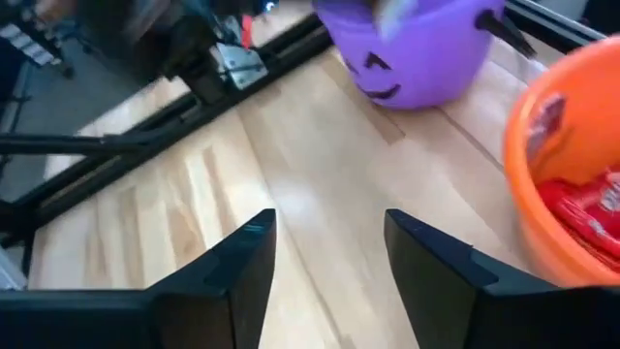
[request] Give me the range from the camera to the orange bucket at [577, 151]. A rough figure will do.
[reply] 9 inches
[request] Tell me the sideways offset of the orange bucket relative to the end effector. A rough figure will do.
[reply] right 7 inches
